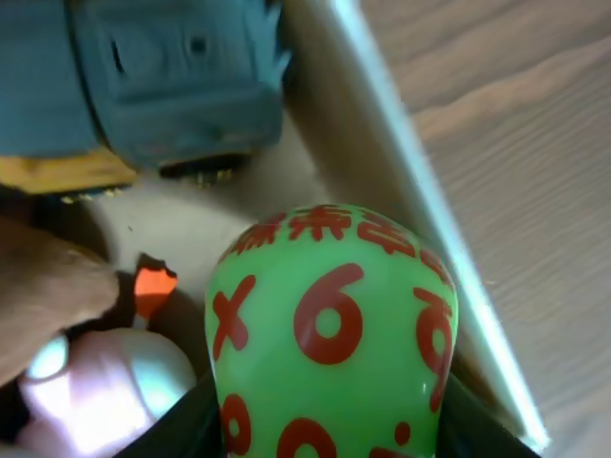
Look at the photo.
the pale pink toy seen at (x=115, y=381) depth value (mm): 141
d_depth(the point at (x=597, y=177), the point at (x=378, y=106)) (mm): 130
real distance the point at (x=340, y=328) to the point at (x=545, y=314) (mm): 209
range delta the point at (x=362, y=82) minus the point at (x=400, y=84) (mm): -103
